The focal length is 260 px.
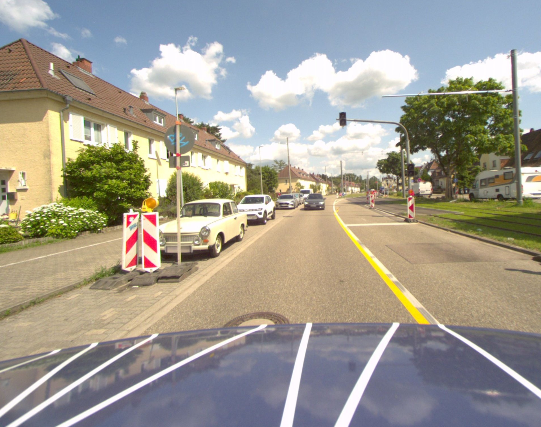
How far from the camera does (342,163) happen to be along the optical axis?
220 feet

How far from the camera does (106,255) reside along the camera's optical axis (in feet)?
26.0

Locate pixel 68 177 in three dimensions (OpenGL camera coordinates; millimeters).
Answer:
(-8936, 1702, -13186)

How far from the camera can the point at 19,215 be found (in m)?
13.5

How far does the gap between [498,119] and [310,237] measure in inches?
1057

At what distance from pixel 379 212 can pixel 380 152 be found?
21.8m

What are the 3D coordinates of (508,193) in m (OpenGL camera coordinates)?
(18.46, 1.45, -17.15)

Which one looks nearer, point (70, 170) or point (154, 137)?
point (70, 170)

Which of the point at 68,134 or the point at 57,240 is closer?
the point at 57,240

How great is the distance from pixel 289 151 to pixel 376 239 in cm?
4027

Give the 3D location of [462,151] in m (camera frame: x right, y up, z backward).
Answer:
(23.81, 7.59, -27.92)

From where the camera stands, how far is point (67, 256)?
27.1ft

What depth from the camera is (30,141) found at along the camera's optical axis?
13111 millimetres

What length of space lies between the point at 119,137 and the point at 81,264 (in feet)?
39.2

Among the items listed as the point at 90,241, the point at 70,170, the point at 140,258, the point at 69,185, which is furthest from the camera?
the point at 69,185

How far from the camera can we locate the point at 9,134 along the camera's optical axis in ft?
43.6

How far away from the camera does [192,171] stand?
80.7 ft

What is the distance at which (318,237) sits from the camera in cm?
959

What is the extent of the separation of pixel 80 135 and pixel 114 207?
4.33 meters

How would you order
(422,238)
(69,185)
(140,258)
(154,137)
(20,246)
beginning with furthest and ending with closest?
(154,137) > (69,185) > (20,246) > (422,238) > (140,258)

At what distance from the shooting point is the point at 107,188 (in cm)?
1243

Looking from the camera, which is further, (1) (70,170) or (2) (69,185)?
(2) (69,185)

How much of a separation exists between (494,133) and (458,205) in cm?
1021
